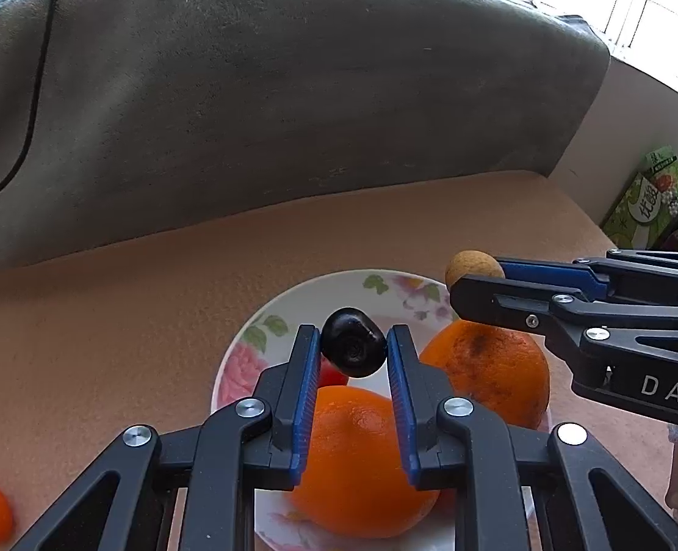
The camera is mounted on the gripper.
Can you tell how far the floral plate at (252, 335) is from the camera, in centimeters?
19.4 centimeters
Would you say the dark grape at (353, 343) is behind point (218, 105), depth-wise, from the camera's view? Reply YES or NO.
NO
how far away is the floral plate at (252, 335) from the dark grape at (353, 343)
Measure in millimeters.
90 millimeters
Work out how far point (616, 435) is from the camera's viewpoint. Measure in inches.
7.7 inches
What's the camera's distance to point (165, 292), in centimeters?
22.7 centimeters
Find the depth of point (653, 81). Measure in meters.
0.361 meters
